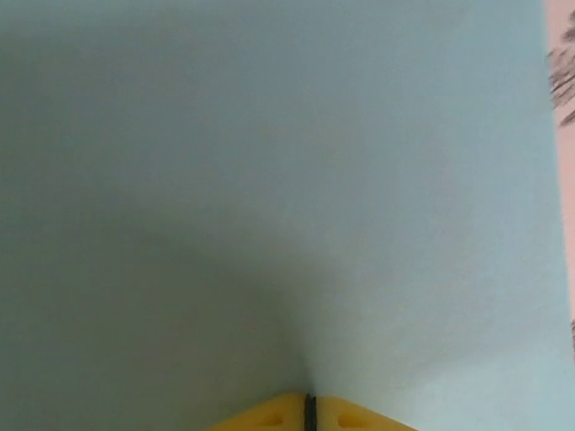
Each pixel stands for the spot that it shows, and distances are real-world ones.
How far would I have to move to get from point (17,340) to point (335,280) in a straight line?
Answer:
5.6 centimetres
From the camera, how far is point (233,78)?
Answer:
7.7 centimetres
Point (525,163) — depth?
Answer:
8.9 centimetres
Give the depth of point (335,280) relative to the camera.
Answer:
8.8 centimetres
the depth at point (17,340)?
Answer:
8.0 centimetres
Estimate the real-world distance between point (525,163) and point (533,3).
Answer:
2.8 centimetres
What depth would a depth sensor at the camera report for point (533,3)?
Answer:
8.3 centimetres
